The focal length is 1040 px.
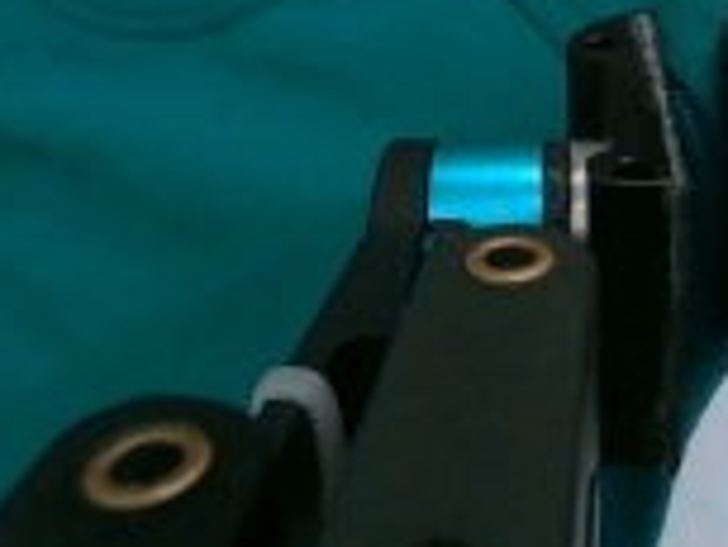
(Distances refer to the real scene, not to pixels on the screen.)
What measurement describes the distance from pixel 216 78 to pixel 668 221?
13.4cm

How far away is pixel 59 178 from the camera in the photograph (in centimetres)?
21.6

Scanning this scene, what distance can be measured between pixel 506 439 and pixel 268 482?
0.01 m

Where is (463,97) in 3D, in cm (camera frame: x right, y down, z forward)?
(1.7, -3.0, 17.6)

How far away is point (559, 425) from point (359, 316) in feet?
0.08

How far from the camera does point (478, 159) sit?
0.09 meters

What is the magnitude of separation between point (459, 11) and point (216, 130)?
0.166ft

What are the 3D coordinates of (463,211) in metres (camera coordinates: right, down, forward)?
(0.009, -0.005, 0.092)

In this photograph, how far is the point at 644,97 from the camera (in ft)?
0.30

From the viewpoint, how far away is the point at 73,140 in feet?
0.69

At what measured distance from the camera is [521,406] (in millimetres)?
62

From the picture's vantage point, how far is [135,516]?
6.2cm

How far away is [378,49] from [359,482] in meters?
0.14

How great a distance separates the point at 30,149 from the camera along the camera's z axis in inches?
8.60

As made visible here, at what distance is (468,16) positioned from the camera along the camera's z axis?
178mm

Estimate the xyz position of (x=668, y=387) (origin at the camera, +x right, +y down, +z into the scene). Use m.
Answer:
(0.026, 0.010, 0.087)

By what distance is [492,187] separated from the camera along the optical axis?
9.1cm
